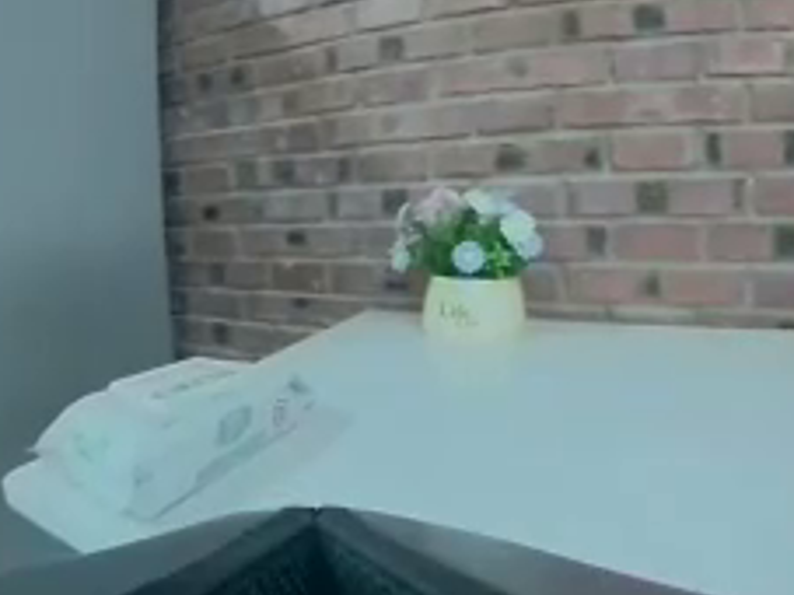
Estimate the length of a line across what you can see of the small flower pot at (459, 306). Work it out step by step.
True size ≈ 11.5 cm
Opposite edges: (424, 309), (522, 309)
Apparent size = 522 - 424 = 98 px
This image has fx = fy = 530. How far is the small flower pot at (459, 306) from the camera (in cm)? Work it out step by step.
Distance = focal length × true size / apparent size = 530 × 11.5 / 98 = 62.2 cm
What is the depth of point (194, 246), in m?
0.950
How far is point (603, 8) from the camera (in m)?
0.606
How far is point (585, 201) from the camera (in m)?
0.647
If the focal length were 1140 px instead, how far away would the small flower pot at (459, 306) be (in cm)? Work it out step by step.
Distance = focal length × true size / apparent size = 1140 × 11.5 / 98 = 133.8 cm
